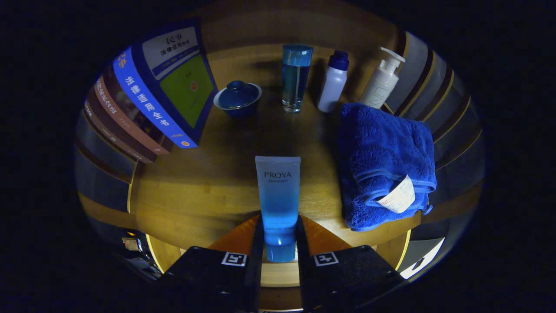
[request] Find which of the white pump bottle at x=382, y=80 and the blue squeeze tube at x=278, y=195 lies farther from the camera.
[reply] the white pump bottle
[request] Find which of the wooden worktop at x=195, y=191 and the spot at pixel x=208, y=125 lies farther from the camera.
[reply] the spot at pixel x=208, y=125
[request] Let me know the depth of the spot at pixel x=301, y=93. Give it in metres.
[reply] 0.193 metres
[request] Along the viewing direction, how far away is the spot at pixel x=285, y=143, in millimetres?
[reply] 205 millimetres
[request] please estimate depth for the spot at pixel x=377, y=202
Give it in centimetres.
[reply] 11.1 centimetres
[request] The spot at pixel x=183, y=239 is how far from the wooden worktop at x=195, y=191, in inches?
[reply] 3.4 inches
